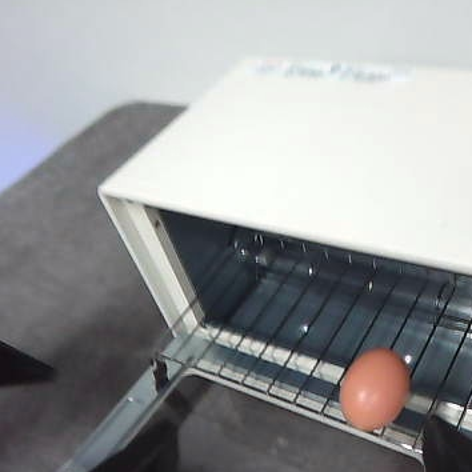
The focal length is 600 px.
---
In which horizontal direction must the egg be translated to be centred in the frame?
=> left
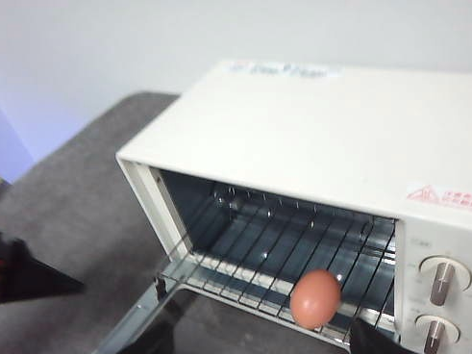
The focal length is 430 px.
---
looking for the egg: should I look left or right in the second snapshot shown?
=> right
